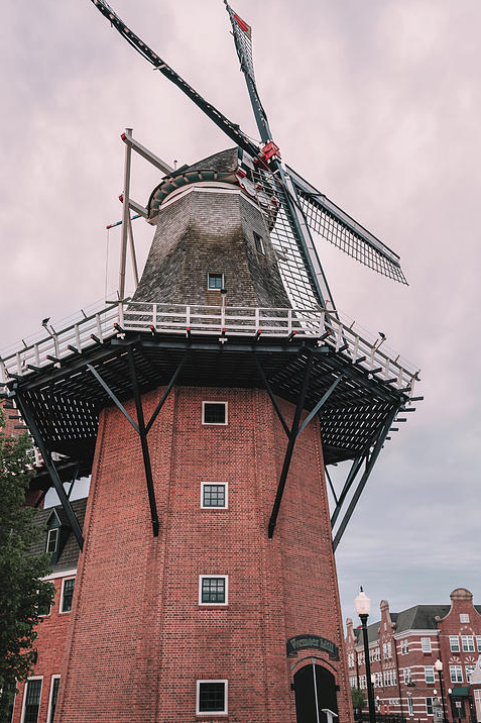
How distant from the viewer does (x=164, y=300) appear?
23746 mm

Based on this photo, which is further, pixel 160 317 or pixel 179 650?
pixel 160 317

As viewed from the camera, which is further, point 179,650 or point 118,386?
point 118,386

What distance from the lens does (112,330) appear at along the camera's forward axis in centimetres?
2026

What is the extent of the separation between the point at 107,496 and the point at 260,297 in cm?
906

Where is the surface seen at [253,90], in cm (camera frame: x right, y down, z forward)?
(76, -1558, 3723)

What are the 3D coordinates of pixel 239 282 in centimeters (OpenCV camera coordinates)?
(-3, -295, 2401)

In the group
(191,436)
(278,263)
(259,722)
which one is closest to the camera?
(259,722)

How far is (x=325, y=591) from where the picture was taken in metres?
21.9

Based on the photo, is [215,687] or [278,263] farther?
[278,263]

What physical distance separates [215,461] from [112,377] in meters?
4.75

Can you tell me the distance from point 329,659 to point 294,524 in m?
4.41

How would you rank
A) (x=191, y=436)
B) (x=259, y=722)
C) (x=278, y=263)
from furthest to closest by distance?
1. (x=278, y=263)
2. (x=191, y=436)
3. (x=259, y=722)

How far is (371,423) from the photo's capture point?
26.3 m

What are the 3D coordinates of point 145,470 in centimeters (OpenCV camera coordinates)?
(-293, 336, 1984)

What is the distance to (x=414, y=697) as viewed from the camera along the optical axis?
6862 centimetres

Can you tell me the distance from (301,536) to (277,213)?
1533cm

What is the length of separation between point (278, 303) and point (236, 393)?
13.8ft

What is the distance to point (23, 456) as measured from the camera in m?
14.9

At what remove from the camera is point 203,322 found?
21.7 metres

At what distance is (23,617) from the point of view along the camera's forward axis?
1367cm

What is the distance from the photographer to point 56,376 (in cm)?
2152

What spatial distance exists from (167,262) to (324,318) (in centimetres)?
769
